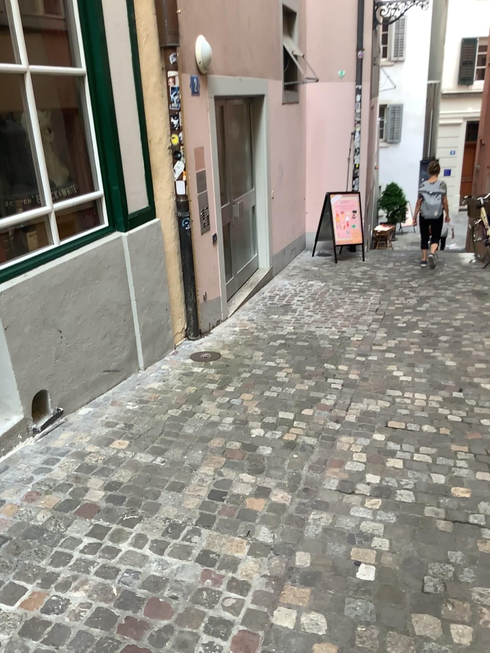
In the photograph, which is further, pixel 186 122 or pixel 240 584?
pixel 186 122

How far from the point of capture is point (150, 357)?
434 centimetres

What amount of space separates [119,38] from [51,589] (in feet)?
10.9

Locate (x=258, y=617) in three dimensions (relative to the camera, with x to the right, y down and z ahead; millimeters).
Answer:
(49, 1055, 1916)

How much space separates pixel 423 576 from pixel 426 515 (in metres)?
0.40

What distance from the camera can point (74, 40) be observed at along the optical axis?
10.9 feet

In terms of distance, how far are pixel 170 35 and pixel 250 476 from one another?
3230 mm

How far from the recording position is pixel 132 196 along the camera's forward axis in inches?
155

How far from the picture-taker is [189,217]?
470cm

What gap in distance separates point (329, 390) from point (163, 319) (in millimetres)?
1495

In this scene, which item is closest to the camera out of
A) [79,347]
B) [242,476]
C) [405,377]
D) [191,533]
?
[191,533]

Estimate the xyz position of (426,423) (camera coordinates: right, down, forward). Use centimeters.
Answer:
(114, 65, 339)

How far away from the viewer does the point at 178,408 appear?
3.57m

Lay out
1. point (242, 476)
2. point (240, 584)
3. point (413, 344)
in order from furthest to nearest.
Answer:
point (413, 344) > point (242, 476) > point (240, 584)

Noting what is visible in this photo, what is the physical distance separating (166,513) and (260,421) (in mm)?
1076

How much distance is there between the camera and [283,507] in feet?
8.27

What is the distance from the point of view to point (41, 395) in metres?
3.06

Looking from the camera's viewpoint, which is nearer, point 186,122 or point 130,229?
point 130,229

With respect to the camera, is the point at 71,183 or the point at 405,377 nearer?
the point at 71,183

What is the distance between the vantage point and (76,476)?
2701 millimetres

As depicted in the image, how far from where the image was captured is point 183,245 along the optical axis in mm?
4719

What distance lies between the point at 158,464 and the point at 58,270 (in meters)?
1.25

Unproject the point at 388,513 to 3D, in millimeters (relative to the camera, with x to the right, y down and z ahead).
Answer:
(660, 886, 2479)
